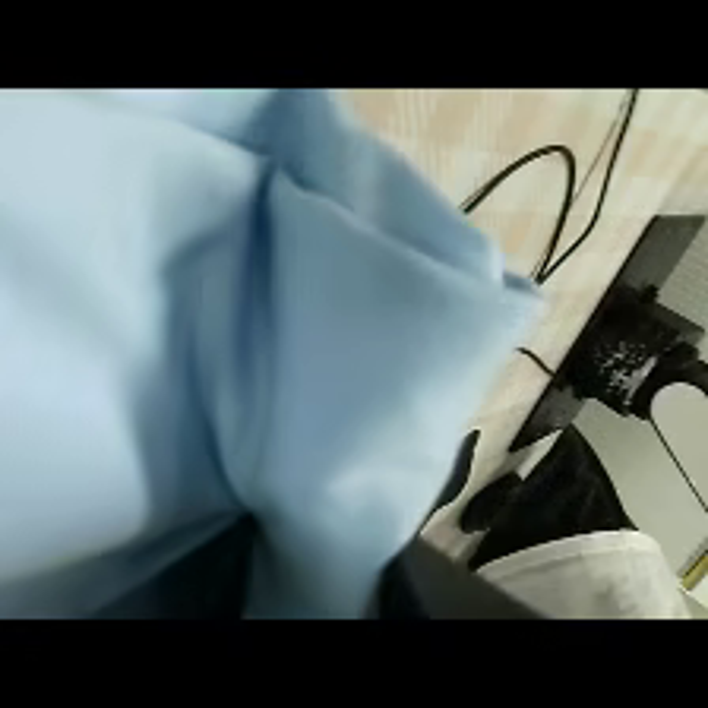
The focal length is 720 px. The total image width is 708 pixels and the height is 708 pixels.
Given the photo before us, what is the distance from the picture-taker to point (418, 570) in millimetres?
155
